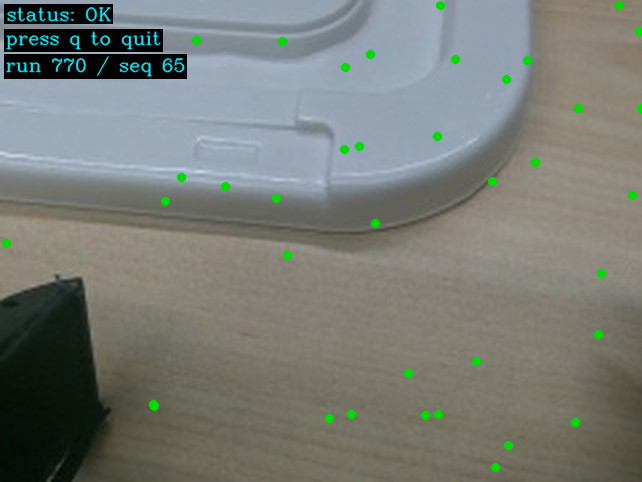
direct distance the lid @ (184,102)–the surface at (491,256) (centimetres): 6.7
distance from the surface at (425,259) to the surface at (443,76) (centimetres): 3.7
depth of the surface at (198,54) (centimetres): 12.5
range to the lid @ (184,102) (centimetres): 11.5
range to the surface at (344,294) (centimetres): 10.6
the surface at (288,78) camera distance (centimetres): 12.3
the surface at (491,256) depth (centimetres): 10.9
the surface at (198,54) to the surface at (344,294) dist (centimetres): 6.2
